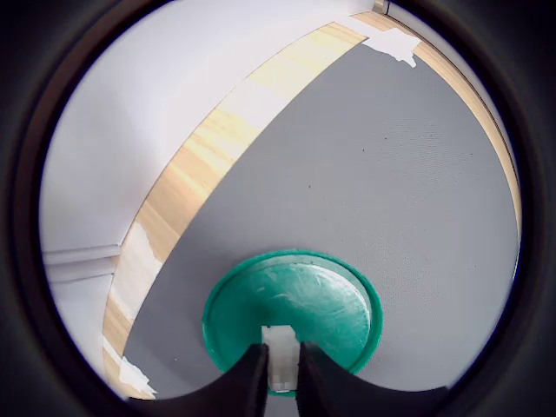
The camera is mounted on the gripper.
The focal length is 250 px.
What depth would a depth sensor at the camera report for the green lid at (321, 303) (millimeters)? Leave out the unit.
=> 102
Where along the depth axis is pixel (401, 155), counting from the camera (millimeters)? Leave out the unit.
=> 109
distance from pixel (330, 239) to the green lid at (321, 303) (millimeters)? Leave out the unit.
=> 29
